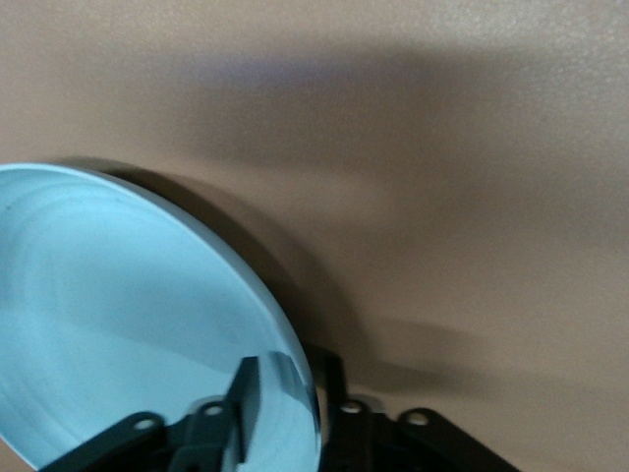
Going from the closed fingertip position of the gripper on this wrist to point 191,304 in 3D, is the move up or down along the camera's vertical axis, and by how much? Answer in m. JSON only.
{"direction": "up", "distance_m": 0.030}

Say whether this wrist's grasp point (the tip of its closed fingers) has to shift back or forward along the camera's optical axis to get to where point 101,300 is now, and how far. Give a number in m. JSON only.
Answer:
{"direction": "forward", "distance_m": 0.019}

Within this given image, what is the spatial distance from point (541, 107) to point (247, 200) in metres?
0.100

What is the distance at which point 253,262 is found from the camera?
15.4 centimetres

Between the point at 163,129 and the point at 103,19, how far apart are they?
0.136 feet

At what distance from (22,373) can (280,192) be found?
0.647 ft

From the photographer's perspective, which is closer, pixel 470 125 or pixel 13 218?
pixel 470 125

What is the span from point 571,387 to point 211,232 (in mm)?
142

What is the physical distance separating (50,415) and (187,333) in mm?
123

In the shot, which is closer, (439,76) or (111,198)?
(439,76)

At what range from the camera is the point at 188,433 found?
106mm

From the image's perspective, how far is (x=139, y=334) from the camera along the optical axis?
0.604ft

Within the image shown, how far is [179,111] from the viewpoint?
0.138 m

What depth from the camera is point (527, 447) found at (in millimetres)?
150

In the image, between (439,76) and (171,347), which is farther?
(171,347)

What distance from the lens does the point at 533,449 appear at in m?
0.149

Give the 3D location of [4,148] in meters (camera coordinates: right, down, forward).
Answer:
(-0.140, -0.040, 0.169)

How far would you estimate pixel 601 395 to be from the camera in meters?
0.133

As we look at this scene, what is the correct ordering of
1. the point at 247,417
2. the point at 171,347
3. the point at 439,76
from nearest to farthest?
the point at 439,76
the point at 247,417
the point at 171,347

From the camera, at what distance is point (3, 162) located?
6.81 inches

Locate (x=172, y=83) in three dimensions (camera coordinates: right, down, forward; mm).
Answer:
(-51, -55, 135)

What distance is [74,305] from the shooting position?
0.623 ft

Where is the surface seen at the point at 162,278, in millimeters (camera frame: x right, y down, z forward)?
(-67, 18, 166)

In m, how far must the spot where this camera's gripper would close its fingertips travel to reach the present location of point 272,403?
0.021

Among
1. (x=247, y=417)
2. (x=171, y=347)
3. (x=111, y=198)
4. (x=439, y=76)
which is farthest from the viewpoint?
(x=171, y=347)

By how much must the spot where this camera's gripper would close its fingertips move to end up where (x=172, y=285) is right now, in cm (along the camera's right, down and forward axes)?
(-5.2, -3.9, 0.2)
